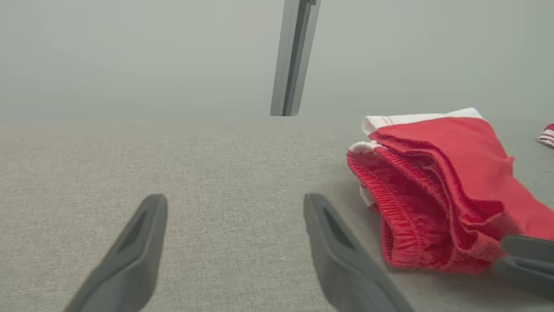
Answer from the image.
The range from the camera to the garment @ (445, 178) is 0.217 m.
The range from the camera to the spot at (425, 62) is 0.823 m.
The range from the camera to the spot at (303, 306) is 0.197 m.
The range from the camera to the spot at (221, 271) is 0.210 m.
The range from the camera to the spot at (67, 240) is 0.212 m.
